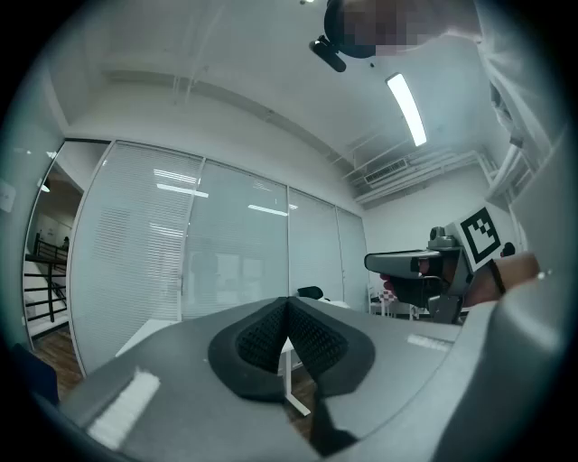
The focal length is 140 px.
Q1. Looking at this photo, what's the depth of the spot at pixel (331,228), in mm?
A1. Depth: 2137 millimeters.

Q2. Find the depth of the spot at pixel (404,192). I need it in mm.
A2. 2505 millimeters from the camera.

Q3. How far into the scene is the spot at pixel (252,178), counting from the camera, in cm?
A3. About 151 centimeters from the camera.

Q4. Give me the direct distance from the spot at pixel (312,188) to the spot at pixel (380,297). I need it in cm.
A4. About 241 centimeters apart.

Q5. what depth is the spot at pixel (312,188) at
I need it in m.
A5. Roughly 2.14 meters from the viewpoint.

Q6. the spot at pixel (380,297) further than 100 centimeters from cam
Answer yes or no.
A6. yes

